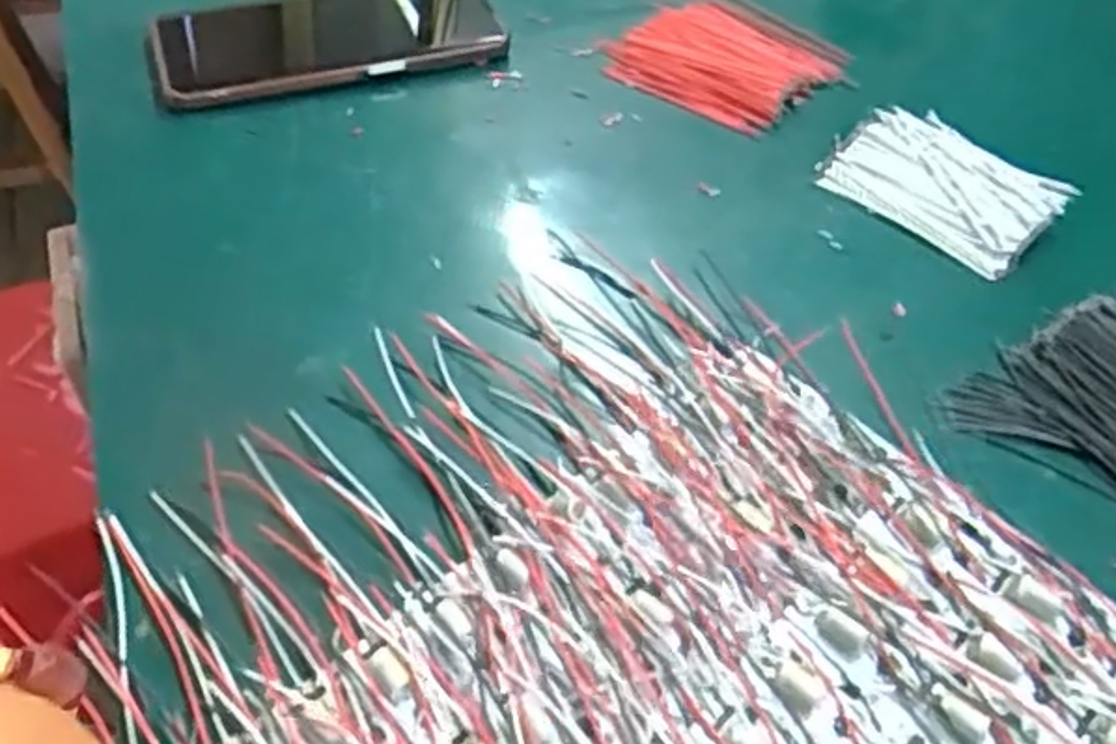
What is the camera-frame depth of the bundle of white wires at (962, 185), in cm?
45.1
